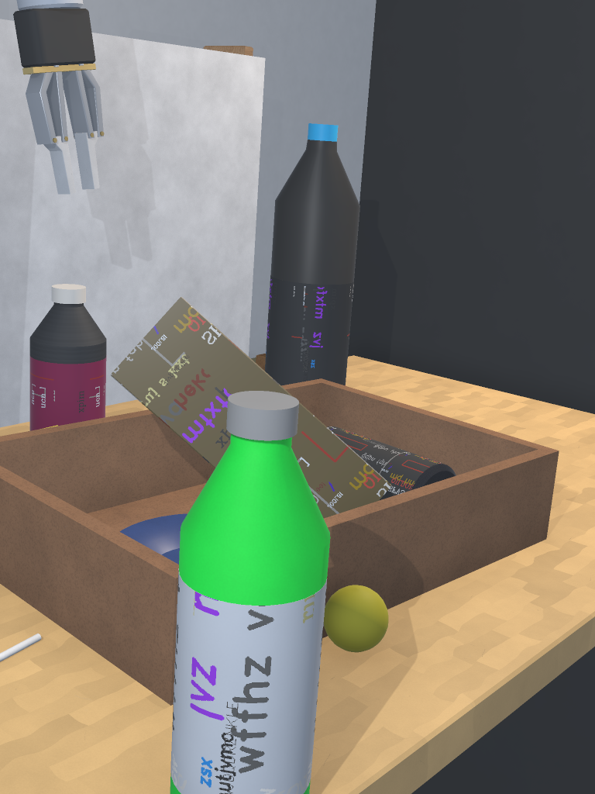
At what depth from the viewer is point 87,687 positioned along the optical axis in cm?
54.7

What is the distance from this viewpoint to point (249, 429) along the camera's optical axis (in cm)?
40.4

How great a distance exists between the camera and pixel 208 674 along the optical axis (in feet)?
1.369

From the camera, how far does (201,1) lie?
4264 millimetres

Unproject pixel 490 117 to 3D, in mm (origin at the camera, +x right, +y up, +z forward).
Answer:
(237, 343, 1215)

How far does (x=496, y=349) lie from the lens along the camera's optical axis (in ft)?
4.131

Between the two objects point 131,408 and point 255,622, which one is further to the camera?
point 131,408

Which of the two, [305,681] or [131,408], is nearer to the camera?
[305,681]

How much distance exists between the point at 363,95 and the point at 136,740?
5.199 metres

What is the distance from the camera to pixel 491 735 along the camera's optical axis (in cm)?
135.8

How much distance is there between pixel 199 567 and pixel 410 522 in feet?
0.896

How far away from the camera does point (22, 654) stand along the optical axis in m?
0.576

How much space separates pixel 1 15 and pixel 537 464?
3328 millimetres

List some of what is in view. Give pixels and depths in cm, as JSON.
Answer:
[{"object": "ball", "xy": [355, 618], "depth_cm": 58.4}]

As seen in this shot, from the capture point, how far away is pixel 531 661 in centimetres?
60.9

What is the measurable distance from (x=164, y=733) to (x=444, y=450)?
408 mm

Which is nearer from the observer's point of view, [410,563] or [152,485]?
[410,563]

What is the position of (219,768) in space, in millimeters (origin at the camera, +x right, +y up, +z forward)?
(-33, -159, 426)
